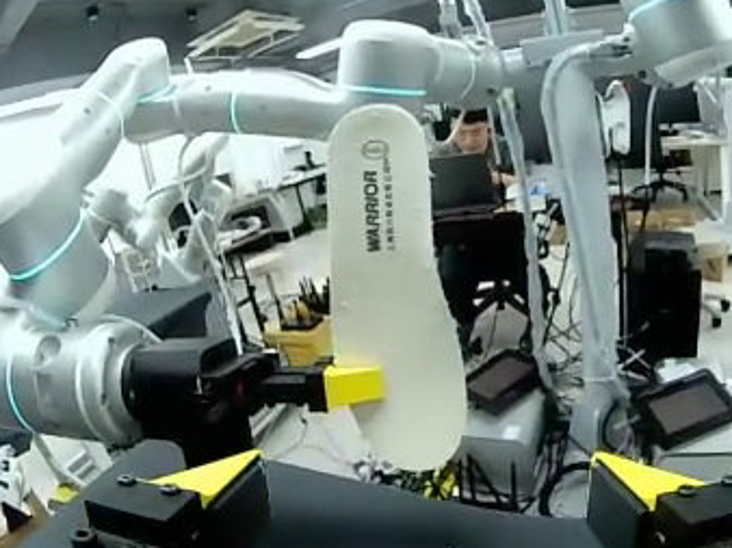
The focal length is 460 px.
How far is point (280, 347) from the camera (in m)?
2.304
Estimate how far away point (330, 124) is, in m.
0.565
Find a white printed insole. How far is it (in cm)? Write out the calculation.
Pixel: (390, 319)
Endpoints: (333, 298), (437, 280)
Span in pixels = sqrt((437 - 333)^2 + (298 - 280)^2) = 106 px
True span: about 6.9 cm
Depth = focal length * true span / span in pixels = 460 * 6.9 / 106 = 29.9 cm
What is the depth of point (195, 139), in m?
1.260
